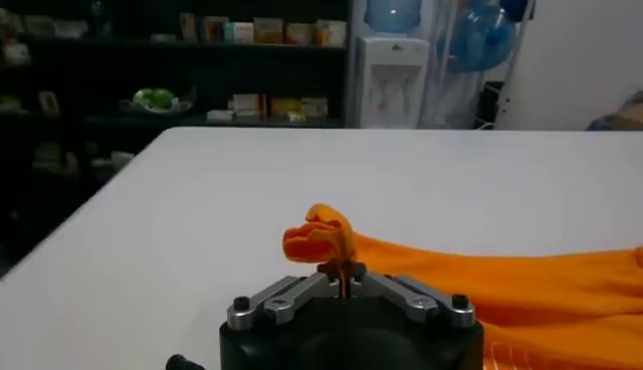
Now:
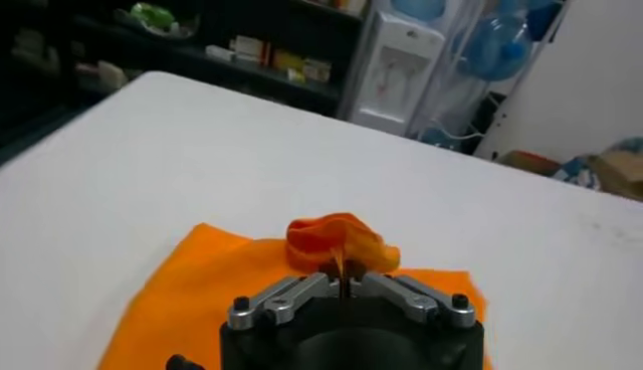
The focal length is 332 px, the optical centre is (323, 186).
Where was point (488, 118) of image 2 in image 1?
[493, 107]
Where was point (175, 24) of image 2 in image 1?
[175, 100]
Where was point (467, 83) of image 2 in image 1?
[461, 81]
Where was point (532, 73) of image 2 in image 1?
[522, 54]
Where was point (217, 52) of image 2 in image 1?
[218, 115]
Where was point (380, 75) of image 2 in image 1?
[376, 94]
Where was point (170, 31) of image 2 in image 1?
[171, 107]
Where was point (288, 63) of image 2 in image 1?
[286, 107]
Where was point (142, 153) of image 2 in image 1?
[179, 196]
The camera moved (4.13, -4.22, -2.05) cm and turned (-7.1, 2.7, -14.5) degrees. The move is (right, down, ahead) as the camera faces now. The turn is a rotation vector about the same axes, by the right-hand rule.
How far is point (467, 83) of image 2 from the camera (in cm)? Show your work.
Match in image 1: (461, 81)
Lens distortion: small
With the camera's turn undone = (461, 81) rotated by (7.1, -2.7, 14.5) degrees = (476, 74)
Disparity in x = 476 - 467 = 9 px, too small to triangulate
Depth ~ 190.4 cm
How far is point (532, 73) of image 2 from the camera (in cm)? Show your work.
Match in image 1: (522, 54)
Lens distortion: small
With the camera's turn undone = (522, 54) rotated by (7.1, -2.7, 14.5) degrees = (542, 64)
Disparity in x = 542 - 532 = 10 px
Pixels from centre = 542 - 323 = 219 px
Depth = (focal length * move right - pixels from centre * move ahead) / disparity = (332 * 4.13 - 219 * (-2.05)) / 10 = (1371.16 - (-448.95)) / 10 = 1820.11 / 10 = 182.0 cm
